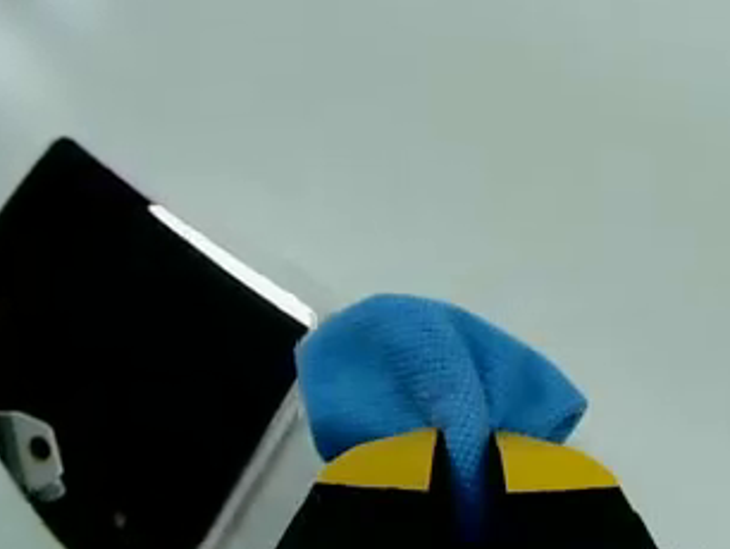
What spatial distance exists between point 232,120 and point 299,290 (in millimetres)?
108

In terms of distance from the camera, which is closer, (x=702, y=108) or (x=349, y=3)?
(x=702, y=108)

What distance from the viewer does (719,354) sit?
0.162 m

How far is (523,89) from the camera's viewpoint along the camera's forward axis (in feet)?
0.750

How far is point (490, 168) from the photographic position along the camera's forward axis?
8.44 inches

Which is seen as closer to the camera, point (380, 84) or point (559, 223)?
point (559, 223)

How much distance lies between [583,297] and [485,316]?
0.130 ft

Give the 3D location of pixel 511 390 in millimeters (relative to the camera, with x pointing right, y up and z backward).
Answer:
(36, -30, -120)

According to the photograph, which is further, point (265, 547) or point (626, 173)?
point (626, 173)

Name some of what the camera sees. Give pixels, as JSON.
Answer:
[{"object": "mirror", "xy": [103, 366]}]

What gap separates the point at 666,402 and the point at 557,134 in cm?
12.9

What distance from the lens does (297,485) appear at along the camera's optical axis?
0.582 ft

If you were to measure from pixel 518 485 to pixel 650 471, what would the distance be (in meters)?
0.103

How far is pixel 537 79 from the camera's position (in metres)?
0.230

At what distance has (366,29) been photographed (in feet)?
0.868

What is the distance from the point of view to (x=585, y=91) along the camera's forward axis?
0.222 metres

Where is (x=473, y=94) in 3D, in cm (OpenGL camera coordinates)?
(5.2, 8.8, -23.2)

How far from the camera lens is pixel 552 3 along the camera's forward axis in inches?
9.89
